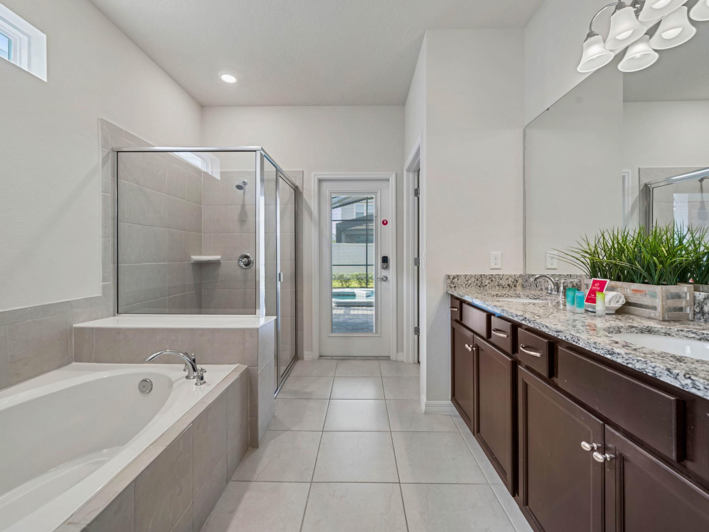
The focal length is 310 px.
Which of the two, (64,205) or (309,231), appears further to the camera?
(309,231)

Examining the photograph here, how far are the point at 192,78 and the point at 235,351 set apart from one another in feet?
7.85

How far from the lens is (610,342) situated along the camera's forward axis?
80cm

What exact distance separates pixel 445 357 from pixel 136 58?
10.1 ft

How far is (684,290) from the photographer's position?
1.09 metres

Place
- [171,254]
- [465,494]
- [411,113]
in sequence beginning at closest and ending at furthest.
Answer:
[465,494], [171,254], [411,113]

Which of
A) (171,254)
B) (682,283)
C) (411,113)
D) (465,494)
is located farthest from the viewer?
(411,113)

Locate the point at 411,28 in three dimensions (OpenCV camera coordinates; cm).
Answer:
(39, -160, 211)

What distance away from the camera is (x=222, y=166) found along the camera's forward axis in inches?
85.5

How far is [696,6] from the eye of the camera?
1.09 metres

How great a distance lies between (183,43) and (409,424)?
3.10m

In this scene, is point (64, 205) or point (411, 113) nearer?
point (64, 205)

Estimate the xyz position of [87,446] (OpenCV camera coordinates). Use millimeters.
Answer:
(-1233, 832, 1448)

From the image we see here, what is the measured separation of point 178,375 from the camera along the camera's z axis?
1604mm

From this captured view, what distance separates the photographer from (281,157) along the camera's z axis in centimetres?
319

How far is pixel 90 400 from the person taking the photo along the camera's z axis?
1.52 metres

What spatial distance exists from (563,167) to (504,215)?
0.44 meters

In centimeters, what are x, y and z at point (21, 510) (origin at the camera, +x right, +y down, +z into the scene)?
(-124, 91, 117)

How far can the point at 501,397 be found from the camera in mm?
1385

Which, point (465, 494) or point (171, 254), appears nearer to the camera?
point (465, 494)

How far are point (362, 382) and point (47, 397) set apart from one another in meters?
2.00

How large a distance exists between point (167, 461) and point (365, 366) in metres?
2.22

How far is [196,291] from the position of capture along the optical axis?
7.16 feet
